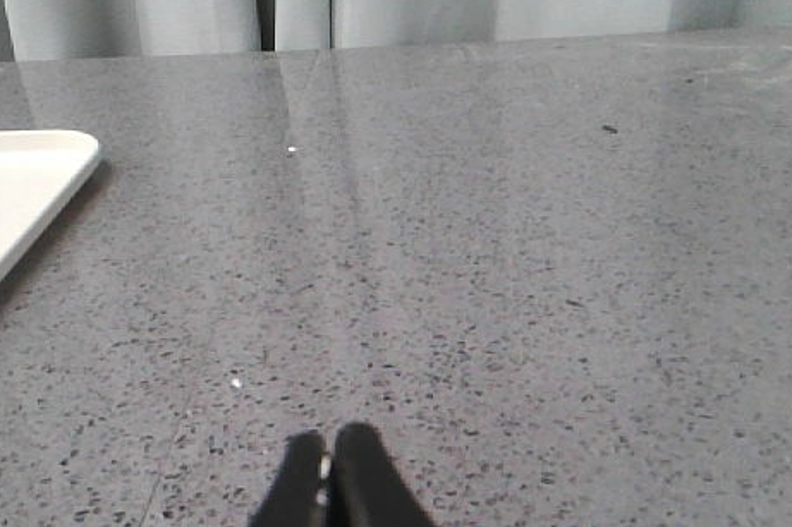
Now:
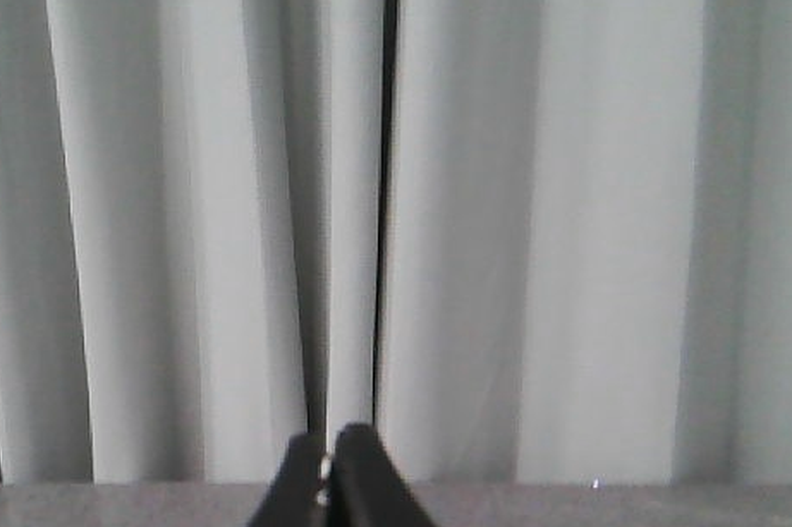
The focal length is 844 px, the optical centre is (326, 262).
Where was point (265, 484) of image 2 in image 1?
[211, 55]
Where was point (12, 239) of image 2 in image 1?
out of view
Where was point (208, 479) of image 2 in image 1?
[149, 60]
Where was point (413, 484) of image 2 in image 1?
[377, 47]
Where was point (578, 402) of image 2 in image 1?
out of view
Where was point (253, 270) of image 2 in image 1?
out of view
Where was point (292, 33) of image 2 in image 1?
out of view
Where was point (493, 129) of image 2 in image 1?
out of view
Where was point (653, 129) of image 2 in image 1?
out of view
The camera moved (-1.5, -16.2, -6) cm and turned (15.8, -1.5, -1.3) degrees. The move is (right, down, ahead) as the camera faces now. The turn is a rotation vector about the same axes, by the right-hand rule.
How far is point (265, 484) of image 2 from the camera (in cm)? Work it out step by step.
Same point in image 1: (211, 55)
Lens distortion: small
Without the rotation = (211, 55) rotated by (-15.8, 1.5, 1.3) degrees = (238, 290)
Shift in y = 290 - 484 = -194 px
Pixels from centre = 290 - 262 = 28 px
Depth = (focal length * move down - pixels from centre * move ahead) / shift = (844 * (-16.2) - 28 * (-6)) / (-194) = (-13672.8 - (-168)) / (-194) = -13504.8 / (-194) = 69.6 cm
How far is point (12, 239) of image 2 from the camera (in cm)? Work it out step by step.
Same point in image 1: out of view, so can't triangulate
Depth ≈ 70.8 cm
